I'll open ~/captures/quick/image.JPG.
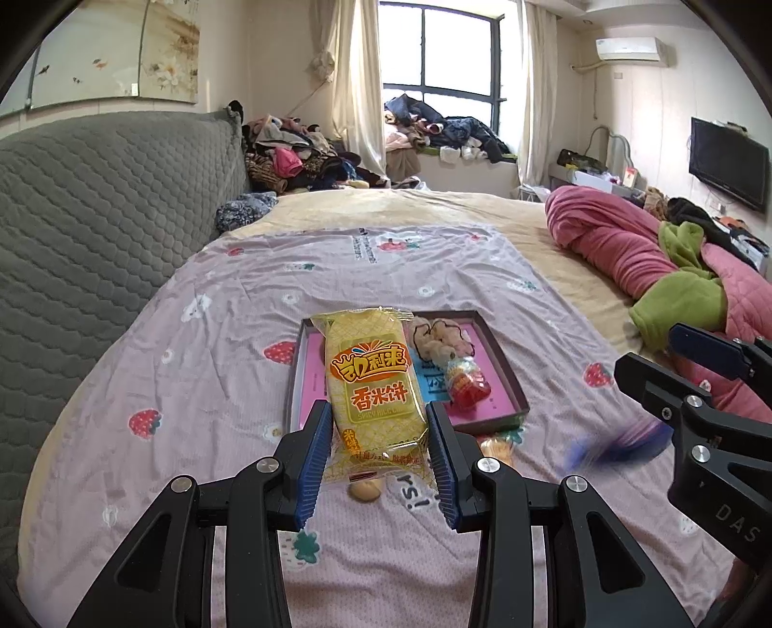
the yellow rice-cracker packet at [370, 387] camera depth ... 125 mm
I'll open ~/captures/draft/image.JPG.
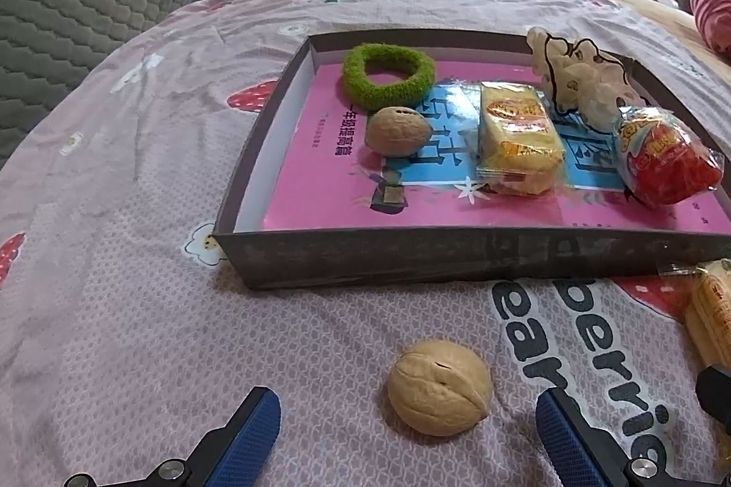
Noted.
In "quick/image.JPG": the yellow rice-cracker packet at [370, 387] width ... 39 mm
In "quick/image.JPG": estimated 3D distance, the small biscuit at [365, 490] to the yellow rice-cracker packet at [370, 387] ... 209 mm
